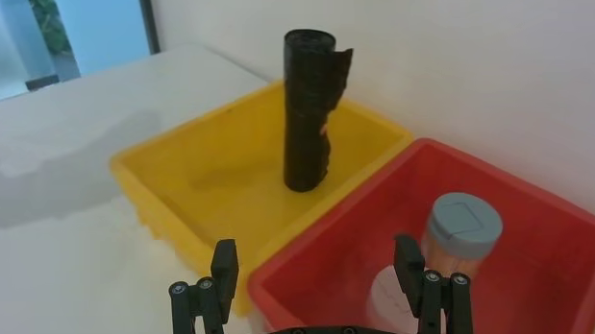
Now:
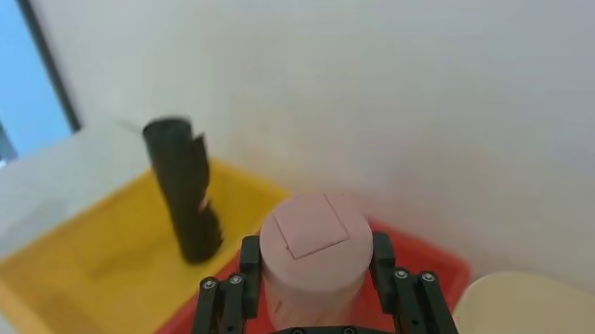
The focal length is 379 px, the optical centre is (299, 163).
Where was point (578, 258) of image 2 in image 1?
out of view
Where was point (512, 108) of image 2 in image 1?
out of view
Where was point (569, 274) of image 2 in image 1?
out of view
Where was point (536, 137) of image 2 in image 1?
out of view
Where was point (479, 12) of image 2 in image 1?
out of view
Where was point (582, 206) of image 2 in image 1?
out of view
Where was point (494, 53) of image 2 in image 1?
out of view
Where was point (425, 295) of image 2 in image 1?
on the gripper
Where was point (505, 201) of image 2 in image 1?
out of view
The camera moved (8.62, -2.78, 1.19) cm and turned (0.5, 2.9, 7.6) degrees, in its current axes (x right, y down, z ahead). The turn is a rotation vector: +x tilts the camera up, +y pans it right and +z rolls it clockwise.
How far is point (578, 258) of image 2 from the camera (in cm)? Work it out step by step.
In image 1: out of view, so can't triangulate
Depth ≈ 30.0 cm
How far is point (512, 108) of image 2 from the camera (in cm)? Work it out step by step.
In image 1: out of view, so can't triangulate
Depth ≈ 28.3 cm
